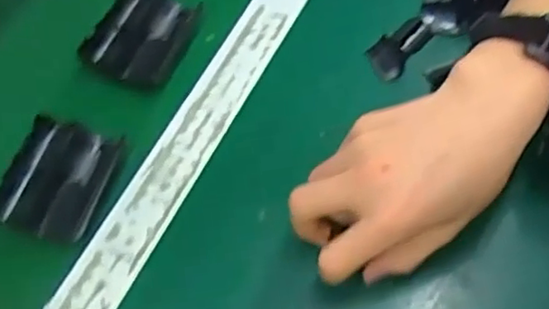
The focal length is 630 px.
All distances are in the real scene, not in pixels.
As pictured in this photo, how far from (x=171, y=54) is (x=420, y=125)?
223mm

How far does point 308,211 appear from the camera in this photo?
0.363 meters

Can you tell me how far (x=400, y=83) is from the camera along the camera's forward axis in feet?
1.523

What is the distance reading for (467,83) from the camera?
0.348 m

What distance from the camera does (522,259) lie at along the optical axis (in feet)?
1.306

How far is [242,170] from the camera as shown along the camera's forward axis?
1.444 ft

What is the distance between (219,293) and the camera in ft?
1.328

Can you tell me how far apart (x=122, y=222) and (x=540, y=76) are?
0.278 m

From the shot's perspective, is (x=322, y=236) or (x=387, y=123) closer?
(x=387, y=123)

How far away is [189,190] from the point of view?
43.4 cm

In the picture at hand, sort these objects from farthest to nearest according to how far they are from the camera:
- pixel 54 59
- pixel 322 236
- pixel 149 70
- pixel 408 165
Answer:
pixel 54 59 → pixel 149 70 → pixel 322 236 → pixel 408 165

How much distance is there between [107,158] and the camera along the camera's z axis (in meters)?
0.453

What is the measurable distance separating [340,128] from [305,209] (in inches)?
4.27

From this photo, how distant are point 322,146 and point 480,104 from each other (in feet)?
0.449

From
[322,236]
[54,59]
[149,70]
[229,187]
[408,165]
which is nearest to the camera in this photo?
[408,165]

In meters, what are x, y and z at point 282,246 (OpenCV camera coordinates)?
(0.005, 0.061, 0.416)

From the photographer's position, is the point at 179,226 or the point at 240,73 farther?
the point at 240,73

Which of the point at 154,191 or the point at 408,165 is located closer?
the point at 408,165

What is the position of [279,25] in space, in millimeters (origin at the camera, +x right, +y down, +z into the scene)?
(4, -101, 499)

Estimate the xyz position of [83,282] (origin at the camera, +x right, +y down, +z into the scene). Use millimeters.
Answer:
(-120, 81, 410)

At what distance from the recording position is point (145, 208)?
0.435 m

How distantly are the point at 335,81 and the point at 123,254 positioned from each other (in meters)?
0.195

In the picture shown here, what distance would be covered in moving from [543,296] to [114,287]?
0.274 meters
